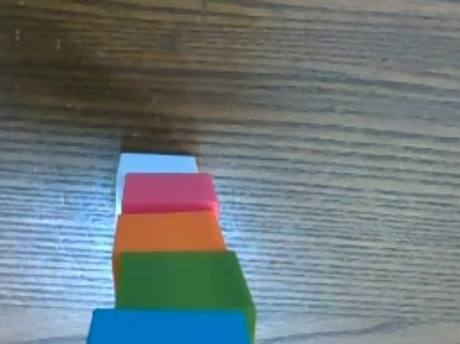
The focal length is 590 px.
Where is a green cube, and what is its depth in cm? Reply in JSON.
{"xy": [168, 278], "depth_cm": 11.5}
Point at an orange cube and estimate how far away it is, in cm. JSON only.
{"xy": [152, 232], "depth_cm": 13.4}
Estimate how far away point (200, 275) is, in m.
0.12
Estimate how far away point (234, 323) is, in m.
0.09
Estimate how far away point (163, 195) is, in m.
0.15
